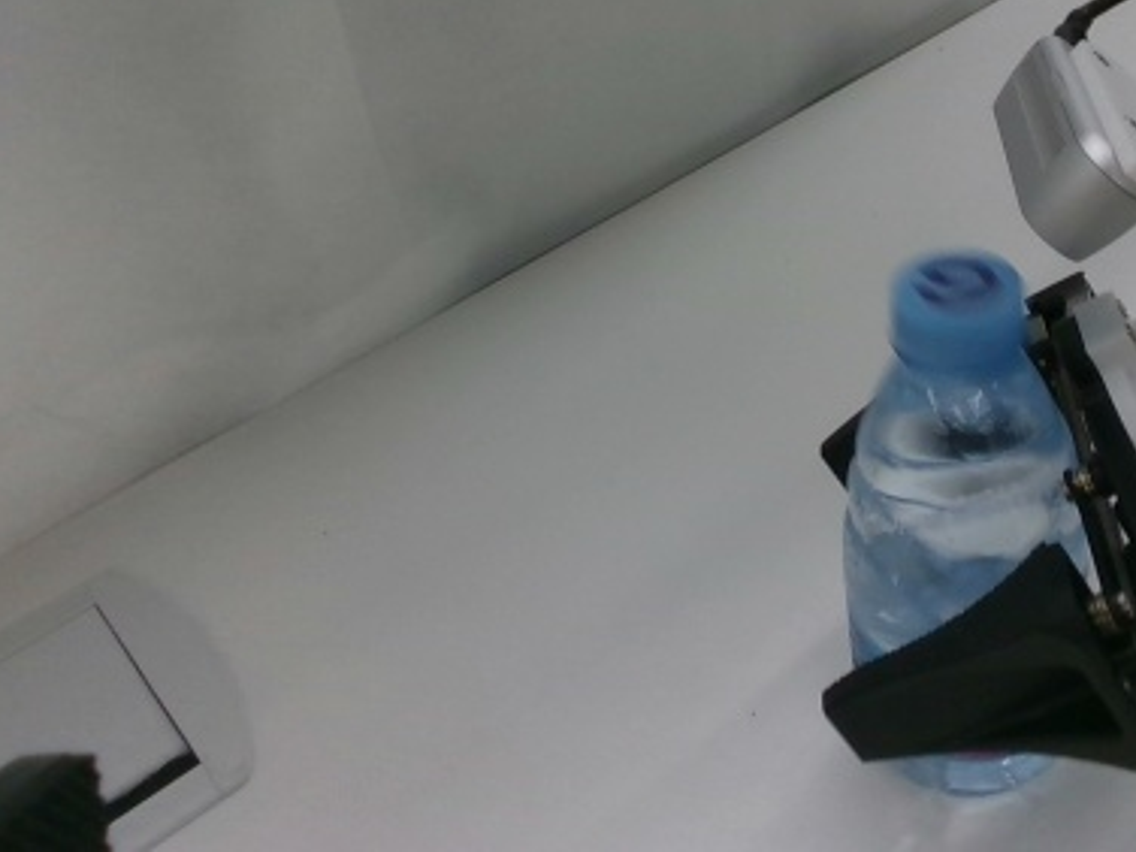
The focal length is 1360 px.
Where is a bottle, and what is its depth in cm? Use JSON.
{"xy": [968, 457], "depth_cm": 30.4}
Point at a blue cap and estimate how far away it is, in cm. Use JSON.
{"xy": [962, 288], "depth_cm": 30.0}
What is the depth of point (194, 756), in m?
0.455
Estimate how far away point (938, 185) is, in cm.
59.7
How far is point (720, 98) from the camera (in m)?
0.668
